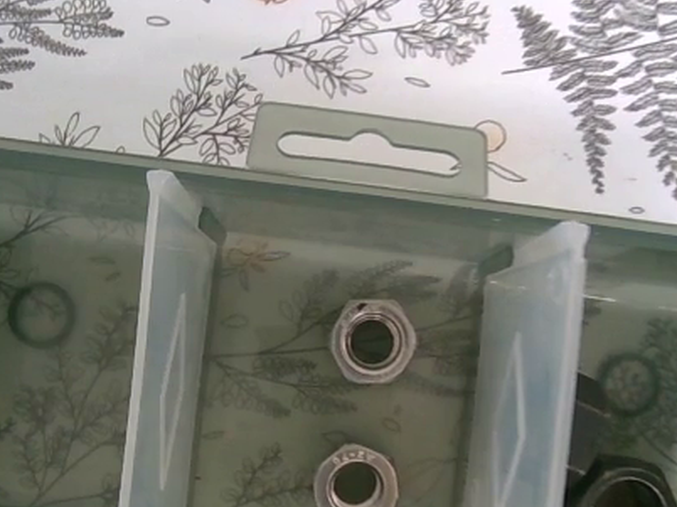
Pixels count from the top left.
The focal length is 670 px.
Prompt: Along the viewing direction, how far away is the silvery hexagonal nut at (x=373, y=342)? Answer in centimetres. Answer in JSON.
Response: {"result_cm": 16.0}

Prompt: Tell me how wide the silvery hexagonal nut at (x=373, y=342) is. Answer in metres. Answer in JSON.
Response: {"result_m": 0.020}

